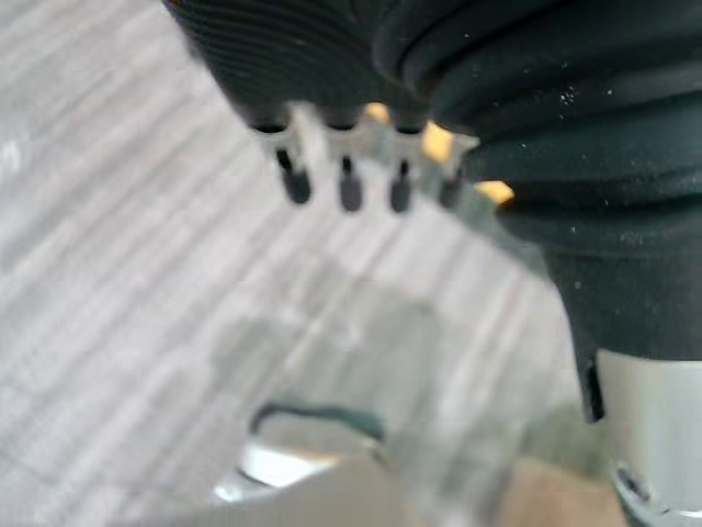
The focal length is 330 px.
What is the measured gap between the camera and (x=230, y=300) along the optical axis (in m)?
0.490

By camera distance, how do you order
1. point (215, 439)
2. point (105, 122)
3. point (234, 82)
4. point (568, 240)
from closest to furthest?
1. point (568, 240)
2. point (234, 82)
3. point (215, 439)
4. point (105, 122)

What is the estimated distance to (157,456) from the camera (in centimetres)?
42.6

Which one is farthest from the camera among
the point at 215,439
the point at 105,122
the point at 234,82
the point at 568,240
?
the point at 105,122

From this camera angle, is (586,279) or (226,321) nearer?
(586,279)

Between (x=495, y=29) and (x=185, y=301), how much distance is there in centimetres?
51.4

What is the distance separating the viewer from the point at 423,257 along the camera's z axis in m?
0.565

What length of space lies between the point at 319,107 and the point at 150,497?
52.2 centimetres

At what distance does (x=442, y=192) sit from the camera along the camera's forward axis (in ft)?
0.418

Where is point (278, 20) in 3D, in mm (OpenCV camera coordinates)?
(-17, -51, 65)

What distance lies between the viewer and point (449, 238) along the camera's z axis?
1.916 ft

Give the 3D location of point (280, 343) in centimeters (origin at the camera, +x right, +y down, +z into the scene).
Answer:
(-11.9, 10.0, 48.7)

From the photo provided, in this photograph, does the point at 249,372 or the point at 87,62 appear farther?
the point at 87,62

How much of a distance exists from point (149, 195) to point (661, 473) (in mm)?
609

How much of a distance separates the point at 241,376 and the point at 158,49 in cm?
58.1

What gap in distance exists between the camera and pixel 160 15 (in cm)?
59.2

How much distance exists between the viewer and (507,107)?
56 mm

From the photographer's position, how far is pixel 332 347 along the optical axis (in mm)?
499

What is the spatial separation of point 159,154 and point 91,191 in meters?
0.112

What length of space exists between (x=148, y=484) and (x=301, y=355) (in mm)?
243

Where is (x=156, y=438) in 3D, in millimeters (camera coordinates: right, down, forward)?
(-267, 212, 430)

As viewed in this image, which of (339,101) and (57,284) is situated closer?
(339,101)

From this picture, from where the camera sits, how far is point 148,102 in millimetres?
550
